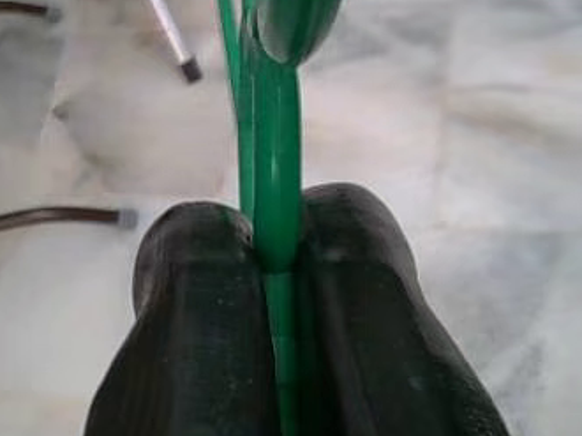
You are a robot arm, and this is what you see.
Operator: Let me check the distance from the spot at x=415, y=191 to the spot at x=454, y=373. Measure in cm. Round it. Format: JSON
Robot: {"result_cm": 81}
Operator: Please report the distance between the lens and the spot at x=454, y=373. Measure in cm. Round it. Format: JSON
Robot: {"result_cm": 7}
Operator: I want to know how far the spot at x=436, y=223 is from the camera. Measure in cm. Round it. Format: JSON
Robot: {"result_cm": 85}
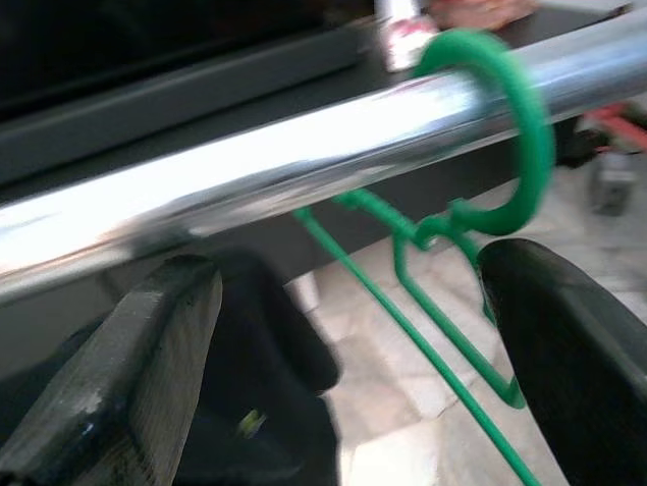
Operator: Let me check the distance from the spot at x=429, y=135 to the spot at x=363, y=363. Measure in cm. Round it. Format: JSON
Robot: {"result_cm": 86}
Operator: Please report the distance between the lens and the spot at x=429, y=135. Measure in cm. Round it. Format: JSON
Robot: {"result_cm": 9}
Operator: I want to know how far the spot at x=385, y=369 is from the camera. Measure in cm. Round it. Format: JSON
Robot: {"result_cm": 89}
